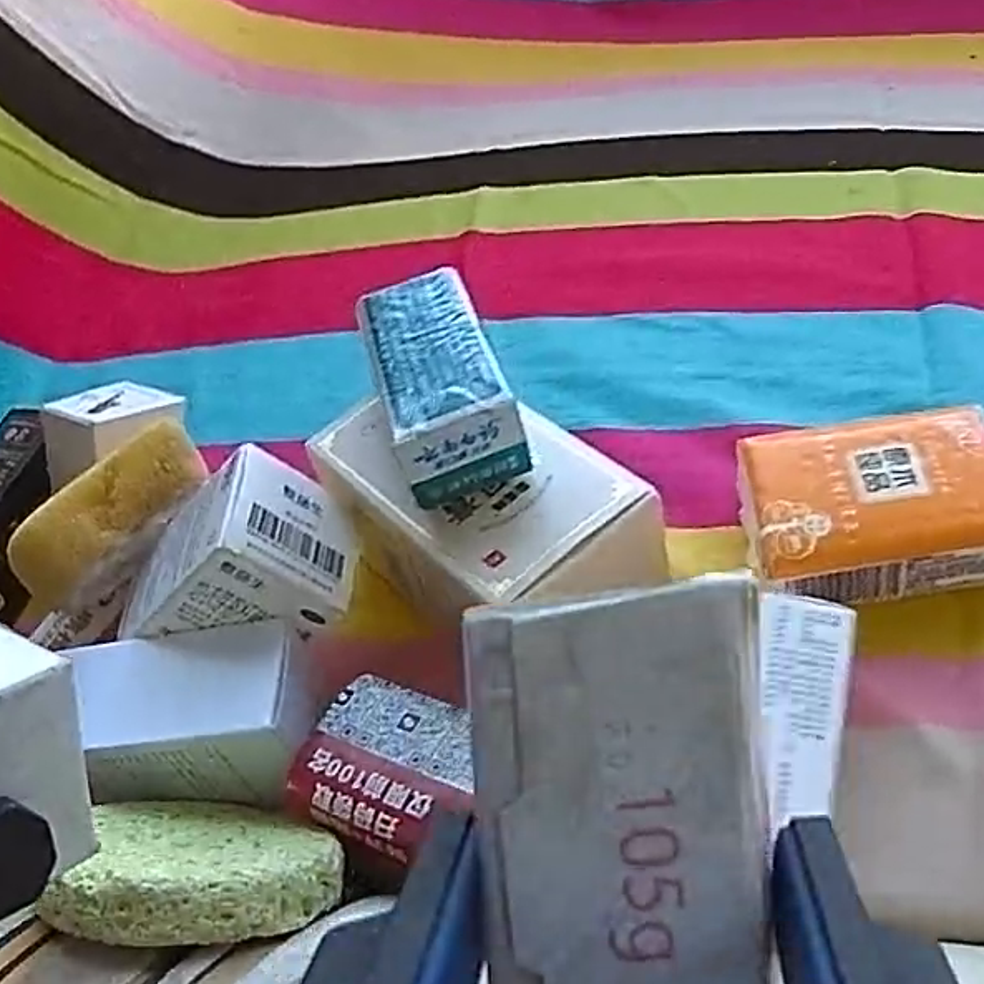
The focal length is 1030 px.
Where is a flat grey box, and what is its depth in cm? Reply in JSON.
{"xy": [629, 853], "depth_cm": 11.0}
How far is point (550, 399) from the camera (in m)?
0.354
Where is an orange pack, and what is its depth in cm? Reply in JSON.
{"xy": [878, 505], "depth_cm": 26.5}
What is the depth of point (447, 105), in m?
0.530
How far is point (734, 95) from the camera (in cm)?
49.5
